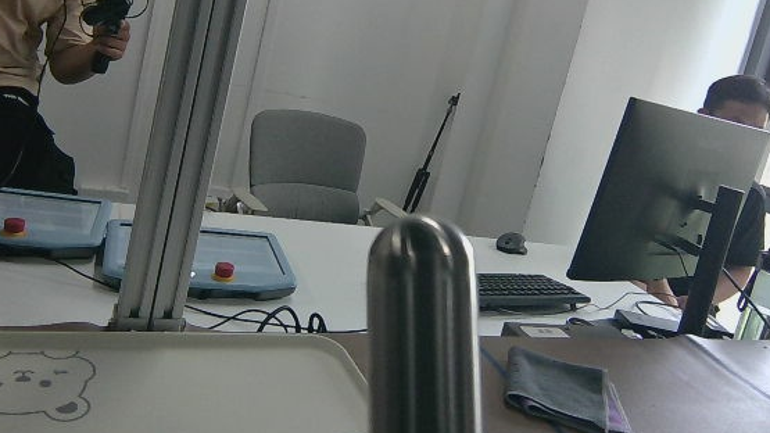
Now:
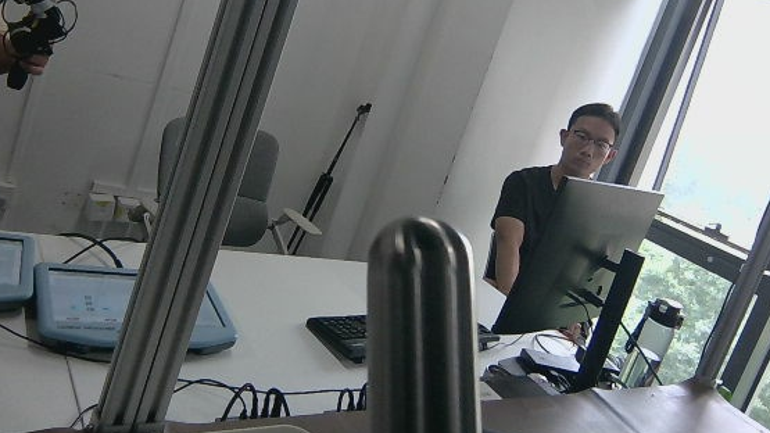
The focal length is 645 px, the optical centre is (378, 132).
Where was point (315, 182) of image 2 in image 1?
[413, 177]
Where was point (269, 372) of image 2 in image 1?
[328, 317]
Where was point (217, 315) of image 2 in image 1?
[278, 266]
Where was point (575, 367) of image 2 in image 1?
[676, 326]
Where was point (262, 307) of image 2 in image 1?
[330, 264]
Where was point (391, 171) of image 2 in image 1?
[486, 158]
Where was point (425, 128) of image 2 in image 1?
[517, 109]
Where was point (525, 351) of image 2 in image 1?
[619, 312]
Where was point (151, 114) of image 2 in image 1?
[247, 116]
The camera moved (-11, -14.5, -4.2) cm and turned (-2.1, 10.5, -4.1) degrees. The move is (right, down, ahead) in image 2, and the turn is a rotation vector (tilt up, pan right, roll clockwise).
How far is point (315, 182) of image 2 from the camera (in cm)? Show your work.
In image 1: (413, 177)
Lens distortion: small
With the camera's turn undone = (413, 177) rotated by (2.1, -10.5, 4.1) degrees = (292, 152)
Parallax in y = 152 - 182 = -30 px
Pixels from centre = 152 - 132 = 20 px
Depth = (focal length × move down - pixels from centre × move ahead) / parallax = (645 × (-14.5) - 20 × (-4.2)) / (-30) = (-9352.5 - (-84)) / (-30) = -9268.5 / (-30) = 308.9 cm
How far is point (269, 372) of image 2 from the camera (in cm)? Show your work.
In image 1: (328, 317)
Lens distortion: small
With the camera's turn undone = (328, 317) rotated by (2.1, -10.5, 4.1) degrees = (194, 289)
Parallax in y = 289 - 372 = -83 px
Pixels from centre = 289 - 132 = 157 px
Depth = (focal length × move down - pixels from centre × move ahead) / parallax = (645 × (-14.5) - 157 × (-4.2)) / (-83) = (-9352.5 - (-659.4)) / (-83) = -8693.1 / (-83) = 104.7 cm
